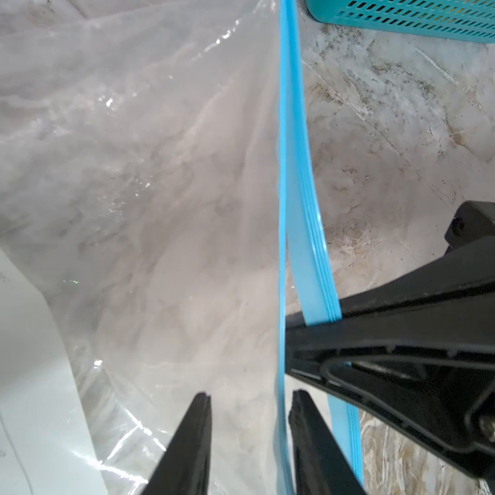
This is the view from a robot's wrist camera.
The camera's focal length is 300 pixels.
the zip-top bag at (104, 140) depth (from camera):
190 millimeters.
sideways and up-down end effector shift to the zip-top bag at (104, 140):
89 millimeters to the left, 53 millimeters up.
